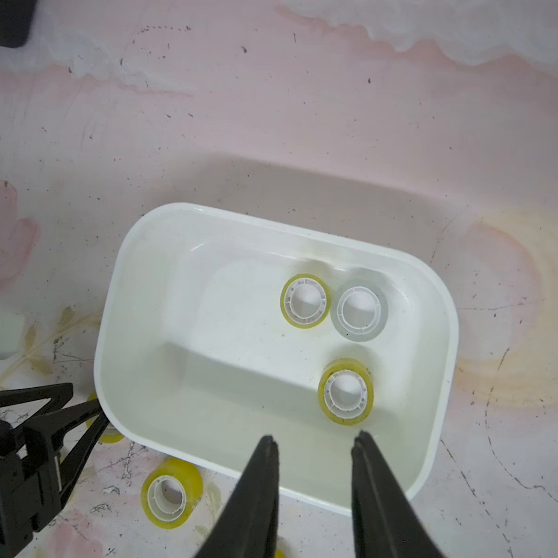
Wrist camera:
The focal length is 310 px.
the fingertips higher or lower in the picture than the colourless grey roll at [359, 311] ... lower
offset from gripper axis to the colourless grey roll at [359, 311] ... right: 3.8 centimeters and down: 5.3 centimeters
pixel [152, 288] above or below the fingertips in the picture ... above
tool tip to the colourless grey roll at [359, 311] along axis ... 15.5 centimeters
